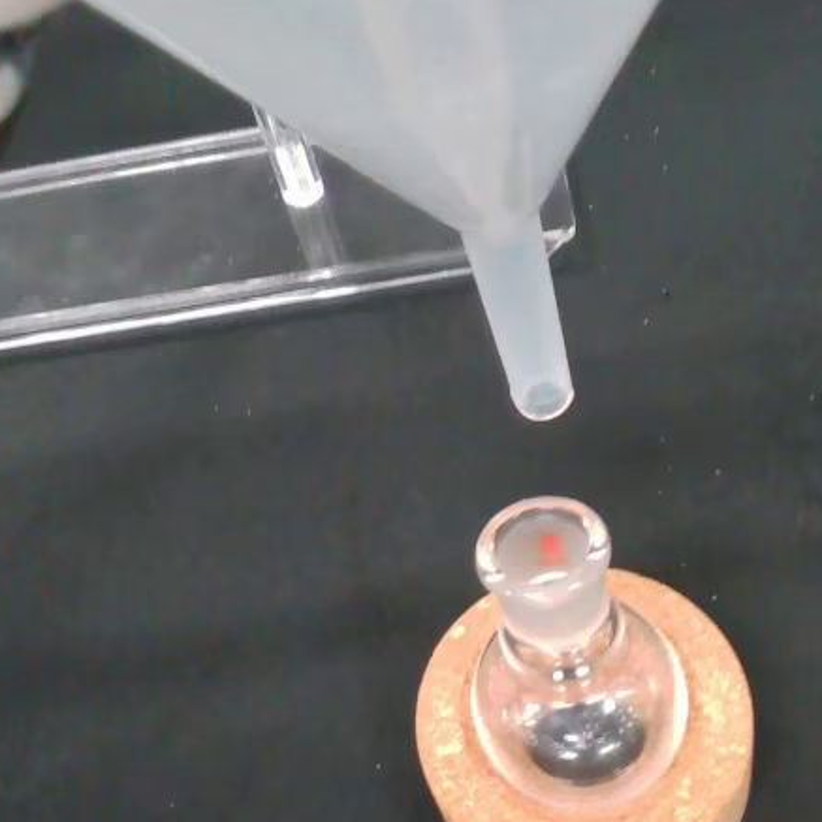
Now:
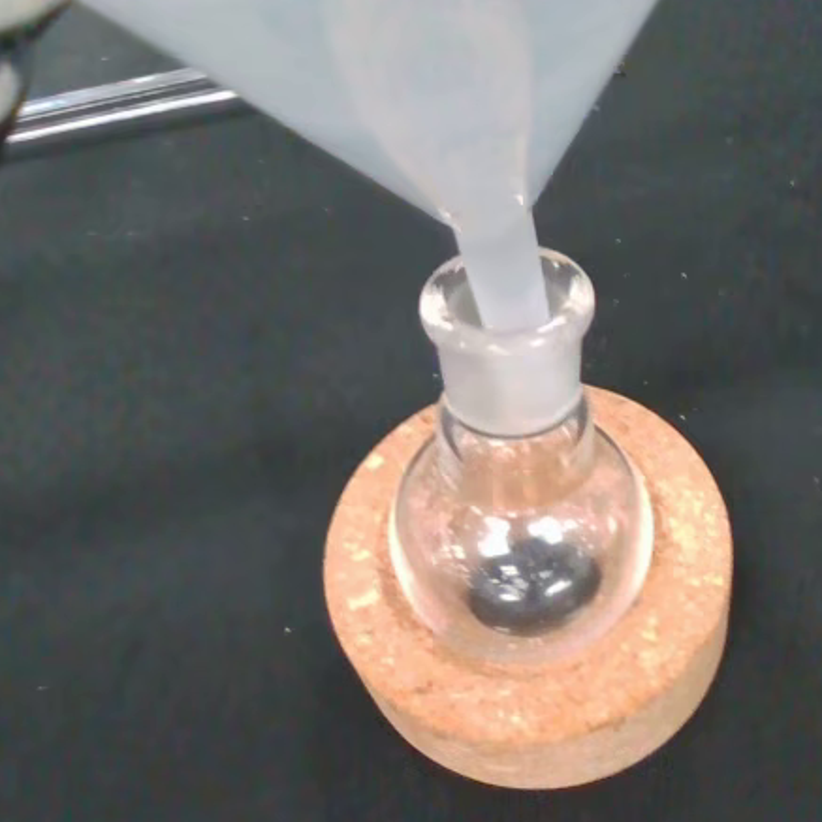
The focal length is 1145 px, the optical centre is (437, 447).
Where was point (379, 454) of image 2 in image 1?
[461, 625]
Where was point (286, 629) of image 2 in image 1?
[378, 765]
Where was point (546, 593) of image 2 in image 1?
[599, 753]
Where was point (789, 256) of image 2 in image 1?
[807, 461]
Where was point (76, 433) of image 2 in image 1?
[200, 585]
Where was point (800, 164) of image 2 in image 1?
[819, 380]
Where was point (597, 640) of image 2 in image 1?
[640, 795]
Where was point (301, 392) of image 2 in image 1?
[391, 557]
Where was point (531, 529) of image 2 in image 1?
[586, 698]
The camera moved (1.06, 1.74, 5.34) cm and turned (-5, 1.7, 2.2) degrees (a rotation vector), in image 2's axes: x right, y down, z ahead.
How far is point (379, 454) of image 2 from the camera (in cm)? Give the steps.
In image 1: (461, 625)
Lens distortion: small
Corrected for the turn = (461, 625) rotated by (5, -1.7, -2.2) degrees = (432, 523)
Shift in y = 523 − 454 = 69 px
Pixels from centre = 523 − 447 = 76 px
Depth = (focal length × move down − pixels from centre × move ahead) ÷ shift = (1145 × 1.74 − 76 × 5.34) ÷ 69 = (1992.3 − 405.84) ÷ 69 = 1586.46 ÷ 69 = 23.0 cm
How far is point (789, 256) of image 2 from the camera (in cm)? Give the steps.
In image 1: (807, 461)
Lens distortion: small
Corrected for the turn = (807, 461) rotated by (5, -1.7, -2.2) degrees = (769, 348)
Shift in y = 348 − 256 = 92 px
Pixels from centre = 348 − 447 = -99 px
Depth = (focal length × move down − pixels from centre × move ahead) ÷ shift = (1145 × 1.74 − (-99) × 5.34) ÷ 92 = (1992.3 − (-528.66)) ÷ 92 = 2520.96 ÷ 92 = 27.4 cm
